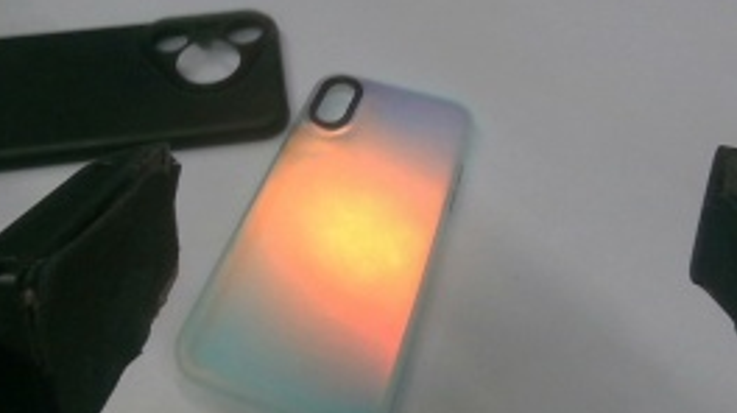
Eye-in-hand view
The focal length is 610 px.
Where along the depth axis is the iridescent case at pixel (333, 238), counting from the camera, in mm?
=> Somewhere near 235 millimeters.
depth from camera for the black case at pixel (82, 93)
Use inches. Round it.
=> Its depth is about 10 inches.
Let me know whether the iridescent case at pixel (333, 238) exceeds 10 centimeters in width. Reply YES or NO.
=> NO
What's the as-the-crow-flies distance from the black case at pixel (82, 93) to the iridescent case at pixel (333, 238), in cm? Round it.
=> Roughly 13 centimeters.
